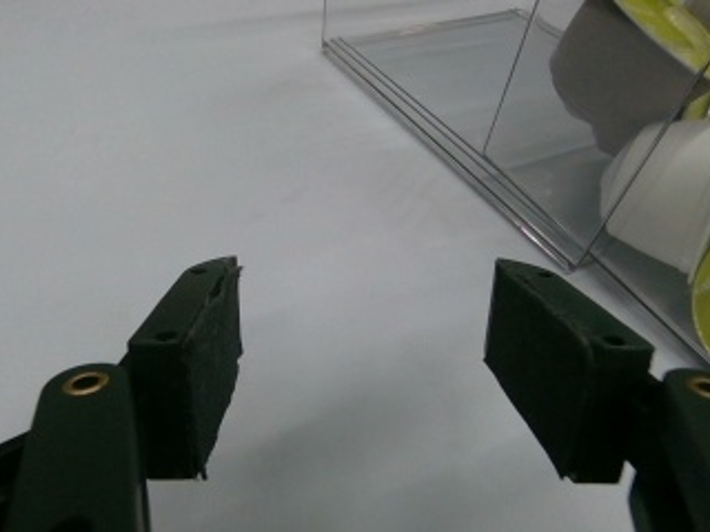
Given 50 cm, is the spot at (47, 27) nearer the camera than that?
Options: No | Yes
Yes
How far does the camera sit from the spot at (307, 54)?
Options: 27.0 cm | 66.5 cm | 42.3 cm
27.0 cm
How far off is the spot at (320, 442) from whoever took this picture?
Options: 20.3 cm | 7.6 cm | 12.4 cm | 4.6 cm
12.4 cm
